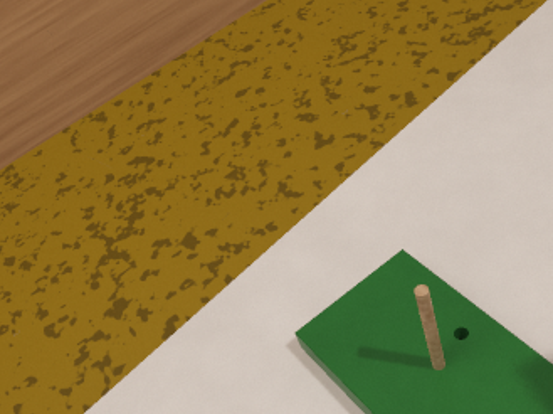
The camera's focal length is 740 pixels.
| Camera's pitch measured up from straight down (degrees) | 47° |
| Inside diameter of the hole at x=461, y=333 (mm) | 6 mm |
